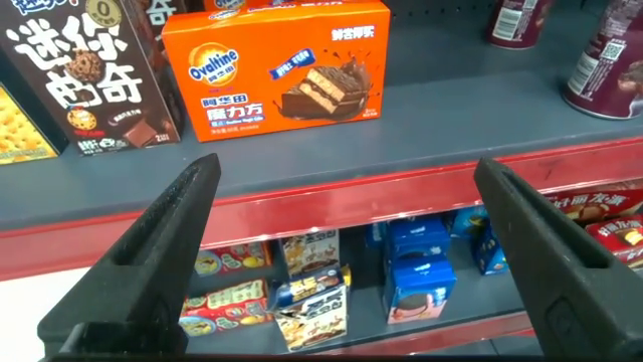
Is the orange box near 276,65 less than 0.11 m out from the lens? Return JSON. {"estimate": false}
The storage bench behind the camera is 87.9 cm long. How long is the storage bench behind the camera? 87.9 cm long
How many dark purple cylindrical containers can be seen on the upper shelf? There are two of them.
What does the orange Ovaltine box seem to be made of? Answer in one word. Cardboard
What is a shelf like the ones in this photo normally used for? It is normally used for storing or displaying goods.
